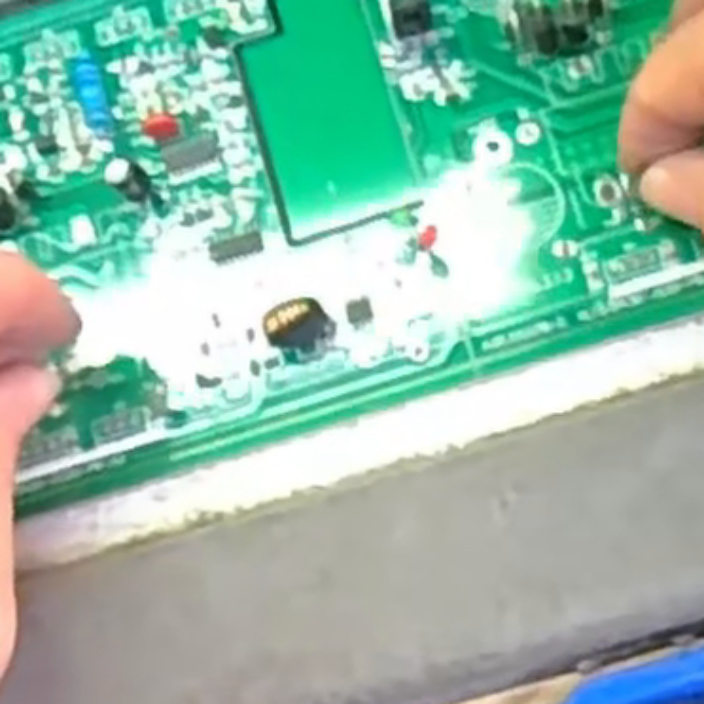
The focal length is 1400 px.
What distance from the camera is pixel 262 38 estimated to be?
0.879 feet

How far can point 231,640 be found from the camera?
0.23m

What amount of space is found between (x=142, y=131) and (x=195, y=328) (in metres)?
0.04

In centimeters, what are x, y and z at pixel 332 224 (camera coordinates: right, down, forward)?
(-0.4, -2.3, 25.6)

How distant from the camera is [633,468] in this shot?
0.738 ft

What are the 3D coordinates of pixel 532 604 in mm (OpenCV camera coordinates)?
(29, 41, 224)

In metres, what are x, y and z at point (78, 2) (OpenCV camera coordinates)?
(-0.053, -0.067, 0.274)

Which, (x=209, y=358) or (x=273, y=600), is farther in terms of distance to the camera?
(x=209, y=358)

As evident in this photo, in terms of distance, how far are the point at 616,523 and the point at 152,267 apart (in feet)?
0.32

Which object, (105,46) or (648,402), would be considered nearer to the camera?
(648,402)

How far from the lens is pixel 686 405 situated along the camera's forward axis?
0.748ft

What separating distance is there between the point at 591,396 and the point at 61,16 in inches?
4.97

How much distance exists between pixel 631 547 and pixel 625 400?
0.03m

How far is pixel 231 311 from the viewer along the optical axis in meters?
0.26

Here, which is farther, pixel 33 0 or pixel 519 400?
pixel 33 0

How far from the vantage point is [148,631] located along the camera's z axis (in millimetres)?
232

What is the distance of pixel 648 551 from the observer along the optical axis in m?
0.22

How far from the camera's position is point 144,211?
0.856 feet

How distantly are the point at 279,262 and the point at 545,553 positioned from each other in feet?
0.24

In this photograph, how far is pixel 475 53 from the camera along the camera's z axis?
0.26 m

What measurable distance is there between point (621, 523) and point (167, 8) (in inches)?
5.14
